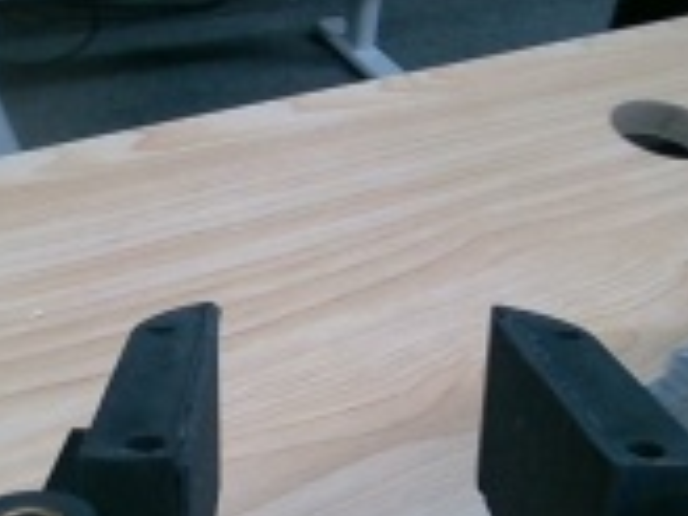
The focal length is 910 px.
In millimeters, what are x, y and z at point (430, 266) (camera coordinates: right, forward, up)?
(29, 324, -3)

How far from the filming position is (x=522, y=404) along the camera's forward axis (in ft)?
0.317

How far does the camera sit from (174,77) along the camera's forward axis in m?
1.689

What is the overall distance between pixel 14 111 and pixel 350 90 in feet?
4.189

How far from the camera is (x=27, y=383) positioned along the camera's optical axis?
258 millimetres

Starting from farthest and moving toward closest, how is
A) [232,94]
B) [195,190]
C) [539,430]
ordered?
[232,94] → [195,190] → [539,430]

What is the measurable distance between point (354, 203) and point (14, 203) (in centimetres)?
12.5

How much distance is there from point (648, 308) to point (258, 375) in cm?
13.9

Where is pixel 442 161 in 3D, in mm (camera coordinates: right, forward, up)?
(39, 379, 38)

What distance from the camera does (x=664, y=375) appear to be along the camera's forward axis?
0.289m

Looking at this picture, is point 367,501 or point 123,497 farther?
point 367,501

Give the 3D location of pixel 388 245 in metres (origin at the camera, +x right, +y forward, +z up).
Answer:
(0.015, 0.331, 0.004)

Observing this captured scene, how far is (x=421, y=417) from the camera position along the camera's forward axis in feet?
0.878

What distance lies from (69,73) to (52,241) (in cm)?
145.1

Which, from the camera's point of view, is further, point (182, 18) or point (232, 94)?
point (182, 18)

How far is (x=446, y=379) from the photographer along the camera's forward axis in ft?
0.924

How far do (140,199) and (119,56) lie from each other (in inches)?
58.39

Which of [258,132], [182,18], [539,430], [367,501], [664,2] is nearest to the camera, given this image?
[539,430]

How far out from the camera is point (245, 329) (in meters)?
0.289

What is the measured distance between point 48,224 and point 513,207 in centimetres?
17.5

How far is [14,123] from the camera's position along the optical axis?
1514mm

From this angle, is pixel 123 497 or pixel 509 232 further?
pixel 509 232

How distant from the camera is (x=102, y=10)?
187.1 centimetres
